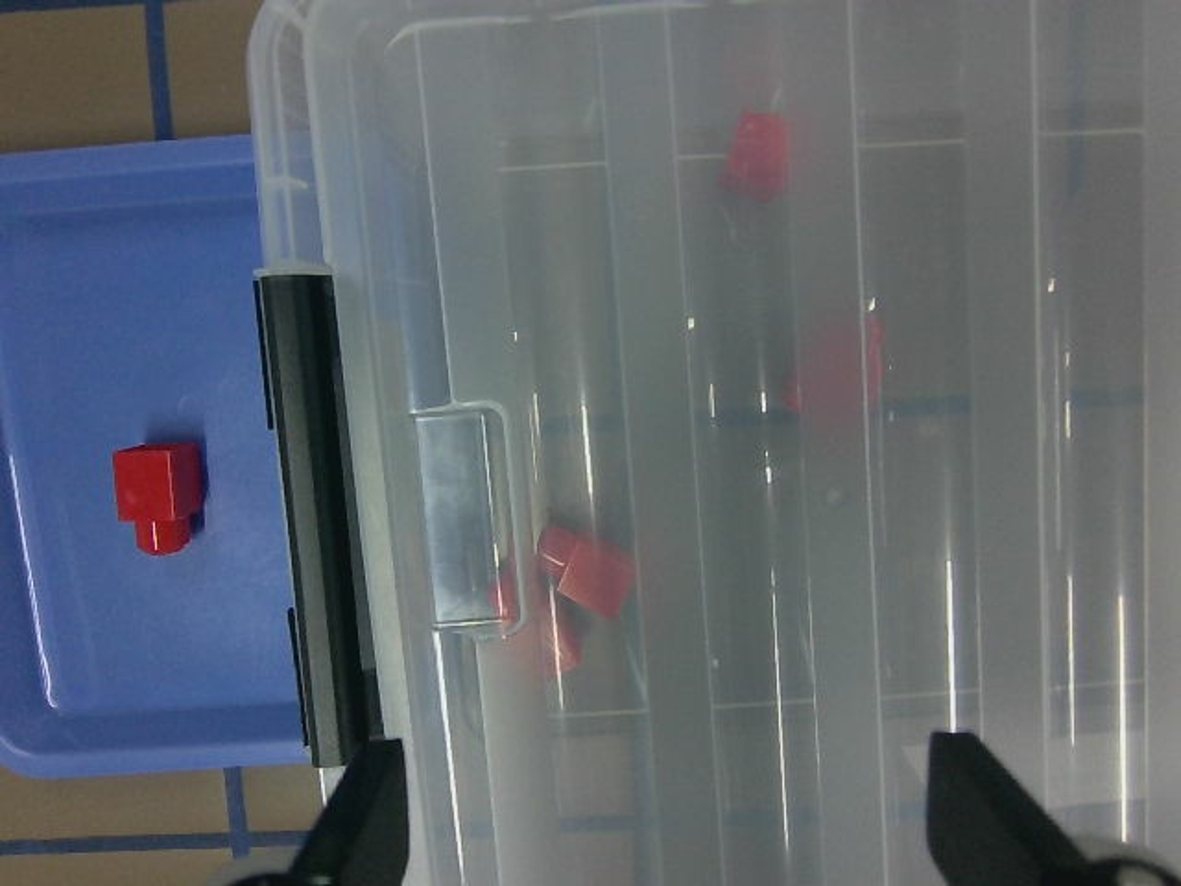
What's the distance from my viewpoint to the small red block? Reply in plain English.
The small red block sits about 44.5 centimeters away.
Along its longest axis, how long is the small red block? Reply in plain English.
Roughly 6.0 centimeters at its longest.
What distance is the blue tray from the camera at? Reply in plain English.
Roughly 46.0 centimeters from the viewpoint.
